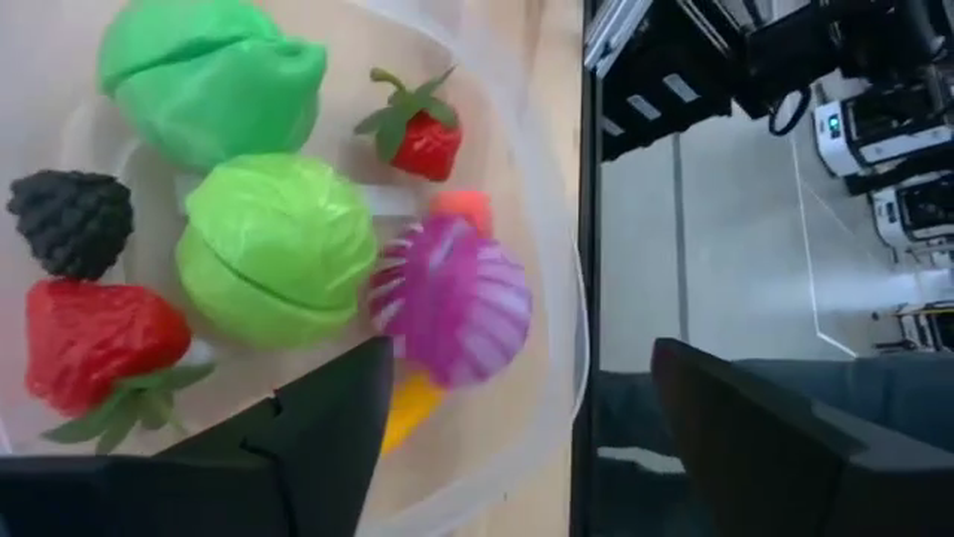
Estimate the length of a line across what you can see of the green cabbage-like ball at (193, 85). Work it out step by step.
True span ≈ 5.4 cm
Edges: (99, 85), (319, 85)
Span in the image = 319 − 99 = 220 px
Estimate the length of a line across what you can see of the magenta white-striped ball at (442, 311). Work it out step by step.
True span ≈ 4.8 cm
Edges: (409, 359), (492, 241)
Span in the image = √((492 − 409)² + (359 − 241)²) = 144 px
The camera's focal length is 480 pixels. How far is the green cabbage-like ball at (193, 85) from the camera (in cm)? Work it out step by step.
Depth = focal length × true span / span in the image = 480 × 5.4 / 220 = 11.8 cm
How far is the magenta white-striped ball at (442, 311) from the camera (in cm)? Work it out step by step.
Depth = focal length × true span / span in the image = 480 × 4.8 / 144 = 16.0 cm
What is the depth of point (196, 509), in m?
0.044
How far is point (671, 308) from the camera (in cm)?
193.1
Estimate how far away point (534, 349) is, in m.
0.251
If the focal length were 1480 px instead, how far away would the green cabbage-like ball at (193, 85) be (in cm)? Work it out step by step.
Depth = focal length × true span / span in the image = 1480 × 5.4 / 220 = 36.3 cm
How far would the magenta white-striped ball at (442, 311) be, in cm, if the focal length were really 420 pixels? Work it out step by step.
Depth = focal length × true span / span in the image = 420 × 4.8 / 144 = 14.0 cm
